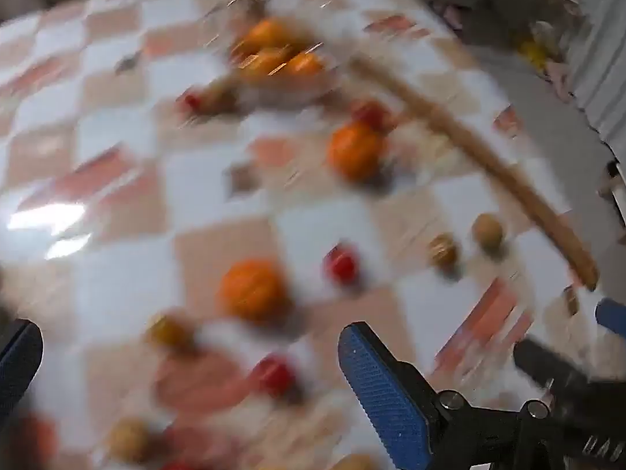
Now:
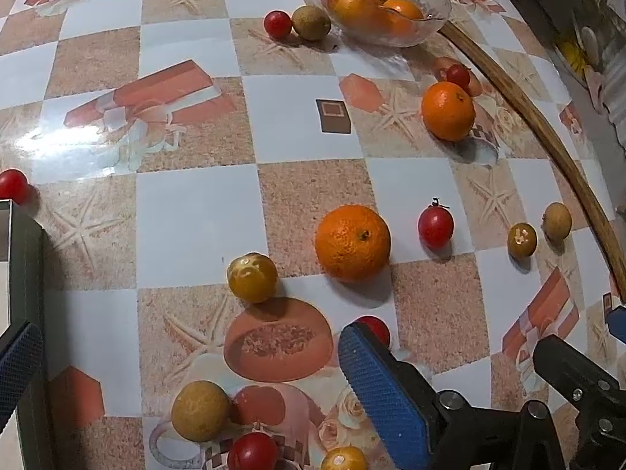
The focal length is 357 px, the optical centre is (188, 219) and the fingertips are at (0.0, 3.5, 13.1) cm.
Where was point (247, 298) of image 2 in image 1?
[163, 347]
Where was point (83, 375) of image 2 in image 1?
[39, 421]
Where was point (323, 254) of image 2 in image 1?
[230, 304]
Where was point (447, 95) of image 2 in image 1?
[352, 138]
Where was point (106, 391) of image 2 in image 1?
[59, 432]
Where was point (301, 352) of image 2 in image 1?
[219, 390]
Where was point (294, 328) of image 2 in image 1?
[211, 369]
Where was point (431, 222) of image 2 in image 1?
[336, 261]
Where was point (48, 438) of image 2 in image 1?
out of view
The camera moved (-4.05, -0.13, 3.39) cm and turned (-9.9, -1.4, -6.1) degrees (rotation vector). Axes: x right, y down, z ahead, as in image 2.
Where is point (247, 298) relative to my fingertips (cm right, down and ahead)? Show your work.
In image 1: (163, 347)
Lens distortion: small
With the camera's turn undone = (163, 347) rotated by (9.9, 1.4, 6.1) degrees = (163, 278)
Shift in x = 163 − 247 = -84 px
Pixels from centre = 163 − 188 = -25 px
Depth = (focal length × move right − pixels from centre × move ahead) ÷ shift = (357 × (-4.05) − (-25) × 3.39) ÷ (-84) = (-1445.85 − (-84.75)) ÷ (-84) = -1361.1 ÷ (-84) = 16.2 cm
Right of the camera = (x − centre x) × depth ÷ focal length = (247 − 188) × 16.2 ÷ 357 = 2.7 cm
Down from the camera = (y − centre y) × depth ÷ focal length = (298 − 219) × 16.2 ÷ 357 = 3.6 cm
From the fingertips = (right, down, depth) − fingertips = (2.7, 3.6, 16.2) − (0.0, 3.5, 13.1) = (2.7, 0.1, 3.1) cm
Would the fingertips close on that exact spot? no
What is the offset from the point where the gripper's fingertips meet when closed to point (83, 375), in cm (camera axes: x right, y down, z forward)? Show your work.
In image 1: (39, 421)
Lens distortion: too large to triangulate
Depth ≈ 15.9 cm
Right of the camera ≈ -5.2 cm
Down from the camera ≈ 7.7 cm
From the fingertips = (right, down, depth) − fingertips = (-5.2, 7.7, 15.9) − (0.0, 3.5, 13.1) = (-5.2, 4.2, 2.8) cm
Would the fingertips close on that exact spot? no
